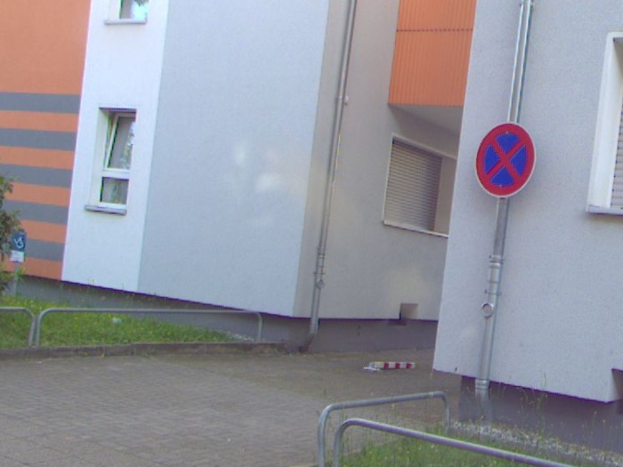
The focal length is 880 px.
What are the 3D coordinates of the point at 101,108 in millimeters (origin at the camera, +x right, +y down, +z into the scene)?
(-3088, -1808, 14756)

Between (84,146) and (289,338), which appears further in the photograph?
(84,146)

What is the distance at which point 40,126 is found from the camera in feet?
51.3

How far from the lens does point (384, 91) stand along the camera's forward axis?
13402 mm

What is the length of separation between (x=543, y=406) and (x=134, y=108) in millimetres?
9204

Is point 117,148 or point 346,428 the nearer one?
point 346,428

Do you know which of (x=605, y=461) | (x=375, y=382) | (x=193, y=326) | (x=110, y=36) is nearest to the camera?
(x=605, y=461)

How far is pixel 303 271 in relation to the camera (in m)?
12.2

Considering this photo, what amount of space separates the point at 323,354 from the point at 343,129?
10.3 feet

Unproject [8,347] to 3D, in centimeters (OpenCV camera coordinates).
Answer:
(-301, 115, 987)

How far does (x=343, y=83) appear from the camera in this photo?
12.4m

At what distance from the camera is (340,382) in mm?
10195

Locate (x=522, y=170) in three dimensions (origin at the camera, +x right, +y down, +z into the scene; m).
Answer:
(1.68, -0.50, 6.87)

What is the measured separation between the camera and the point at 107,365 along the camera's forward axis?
1008 centimetres

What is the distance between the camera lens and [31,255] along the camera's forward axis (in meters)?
15.5

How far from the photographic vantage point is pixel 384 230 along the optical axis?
13698 mm

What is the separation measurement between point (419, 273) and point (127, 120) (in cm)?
517

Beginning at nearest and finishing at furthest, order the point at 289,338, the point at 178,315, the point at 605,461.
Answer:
the point at 605,461, the point at 178,315, the point at 289,338

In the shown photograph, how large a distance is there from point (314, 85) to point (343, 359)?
12.0 ft

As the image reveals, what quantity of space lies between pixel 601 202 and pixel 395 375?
5.23m

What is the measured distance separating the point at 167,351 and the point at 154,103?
4465 millimetres

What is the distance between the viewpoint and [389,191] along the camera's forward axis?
14070 mm

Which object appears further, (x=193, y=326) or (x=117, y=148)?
(x=117, y=148)
